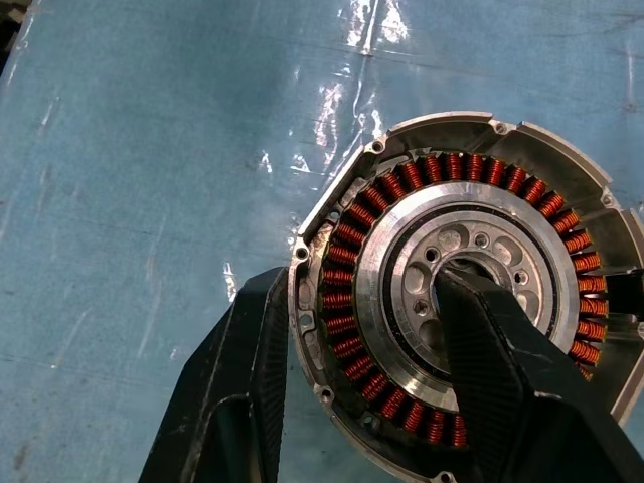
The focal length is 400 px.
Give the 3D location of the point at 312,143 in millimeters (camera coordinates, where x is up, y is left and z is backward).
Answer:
(36, 2, -147)

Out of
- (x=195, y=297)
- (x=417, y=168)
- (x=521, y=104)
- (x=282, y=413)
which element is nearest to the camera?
(x=282, y=413)

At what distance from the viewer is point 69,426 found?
123mm

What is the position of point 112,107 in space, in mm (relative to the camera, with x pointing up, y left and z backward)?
(51, 78, -149)

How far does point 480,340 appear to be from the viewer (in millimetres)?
75

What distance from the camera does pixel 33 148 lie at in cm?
14.5

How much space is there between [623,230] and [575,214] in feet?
0.04

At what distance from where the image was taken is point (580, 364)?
0.10 metres

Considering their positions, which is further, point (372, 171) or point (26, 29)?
point (26, 29)

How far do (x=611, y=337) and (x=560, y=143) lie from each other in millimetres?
55

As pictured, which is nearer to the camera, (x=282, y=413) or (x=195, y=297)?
(x=282, y=413)

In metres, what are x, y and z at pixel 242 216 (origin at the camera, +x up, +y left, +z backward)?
(0.008, 0.027, -0.140)

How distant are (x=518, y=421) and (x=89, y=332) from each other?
12.6cm

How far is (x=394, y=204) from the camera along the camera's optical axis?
0.11 m

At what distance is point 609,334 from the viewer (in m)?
0.11

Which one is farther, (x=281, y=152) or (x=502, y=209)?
(x=281, y=152)

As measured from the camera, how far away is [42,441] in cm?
12.1

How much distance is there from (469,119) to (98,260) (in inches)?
4.99

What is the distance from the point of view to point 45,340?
0.13 metres

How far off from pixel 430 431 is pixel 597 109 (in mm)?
138

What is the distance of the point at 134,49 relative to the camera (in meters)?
0.16

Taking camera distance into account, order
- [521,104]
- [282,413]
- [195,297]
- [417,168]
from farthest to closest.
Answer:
[521,104] > [195,297] > [417,168] > [282,413]

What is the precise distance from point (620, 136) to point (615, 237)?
0.07 meters
